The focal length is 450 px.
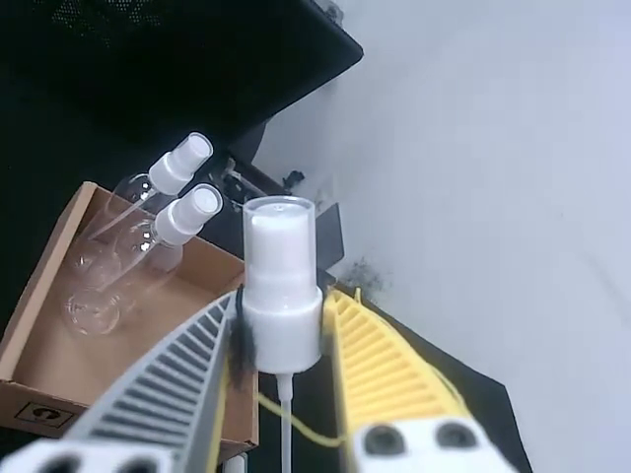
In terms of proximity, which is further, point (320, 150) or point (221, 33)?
point (320, 150)

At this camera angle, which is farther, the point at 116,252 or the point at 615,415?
the point at 615,415

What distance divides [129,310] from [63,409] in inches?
4.18

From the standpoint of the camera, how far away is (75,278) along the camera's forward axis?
12.53 inches

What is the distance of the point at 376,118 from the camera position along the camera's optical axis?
4.642ft

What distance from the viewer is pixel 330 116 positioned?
1.650m

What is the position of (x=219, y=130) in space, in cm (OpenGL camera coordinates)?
(-11.5, 13.5, -60.5)

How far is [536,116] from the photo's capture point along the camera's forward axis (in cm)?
93.4

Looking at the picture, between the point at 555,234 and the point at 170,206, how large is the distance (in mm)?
780

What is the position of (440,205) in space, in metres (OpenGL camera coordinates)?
(0.320, 0.060, -1.063)

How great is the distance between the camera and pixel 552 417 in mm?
704

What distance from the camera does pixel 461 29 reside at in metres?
1.237

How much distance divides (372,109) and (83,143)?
116.2 centimetres

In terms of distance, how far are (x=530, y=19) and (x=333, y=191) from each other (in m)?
0.708

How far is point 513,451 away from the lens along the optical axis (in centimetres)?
66.1

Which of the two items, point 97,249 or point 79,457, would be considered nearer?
point 79,457

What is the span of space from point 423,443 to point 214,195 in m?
0.175

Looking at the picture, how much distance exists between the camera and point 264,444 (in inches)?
14.23

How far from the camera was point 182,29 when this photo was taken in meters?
0.473

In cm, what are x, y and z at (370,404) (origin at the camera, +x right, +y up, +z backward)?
(1.3, -3.5, -9.1)

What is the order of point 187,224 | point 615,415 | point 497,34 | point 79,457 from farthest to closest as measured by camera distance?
point 497,34
point 615,415
point 187,224
point 79,457

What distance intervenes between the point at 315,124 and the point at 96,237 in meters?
1.484

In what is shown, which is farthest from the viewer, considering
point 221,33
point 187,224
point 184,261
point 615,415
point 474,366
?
point 474,366
